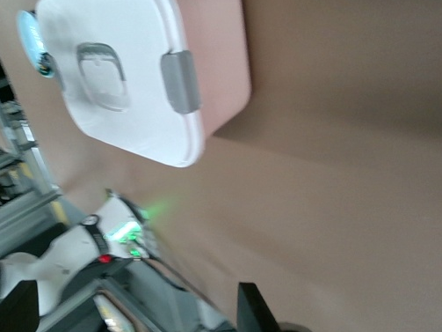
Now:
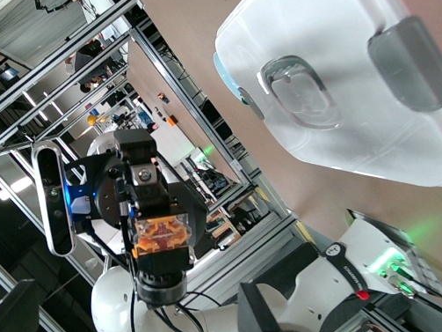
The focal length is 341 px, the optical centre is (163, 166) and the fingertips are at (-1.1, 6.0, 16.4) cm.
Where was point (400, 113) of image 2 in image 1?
[167, 110]
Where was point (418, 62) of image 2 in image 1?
[185, 81]
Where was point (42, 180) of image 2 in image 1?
out of view
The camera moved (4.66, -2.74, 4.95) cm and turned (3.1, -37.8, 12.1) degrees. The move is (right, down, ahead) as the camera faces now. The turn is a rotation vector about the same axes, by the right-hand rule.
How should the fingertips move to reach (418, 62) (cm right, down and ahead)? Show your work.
Same point in image 1: (185, 81)
Lens distortion: small, but the point shifts too little to triangulate reliably
Estimated depth ≈ 22.8 cm
Right of the camera ≈ 17.3 cm
Down from the camera ≈ -7.0 cm
From the fingertips = (right, down, depth) - fingertips = (17.3, -7.0, 22.8) - (-1.1, 6.0, 16.4) = (18.4, -13.0, 6.4) cm
Between the fingers? no
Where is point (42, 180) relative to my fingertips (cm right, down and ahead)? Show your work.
Same point in image 1: out of view, so can't triangulate
Estimated depth ≈ 33.4 cm
Right of the camera = (x - centre x) × depth / focal length = (42 - 163) × 33.4 / 341 = -11.9 cm
Down from the camera = (y - centre y) × depth / focal length = (180 - 166) × 33.4 / 341 = 1.4 cm
From the fingertips = (right, down, depth) - fingertips = (-11.9, 1.4, 33.4) - (-1.1, 6.0, 16.4) = (-10.8, -4.6, 17.0) cm
Between the fingers? no
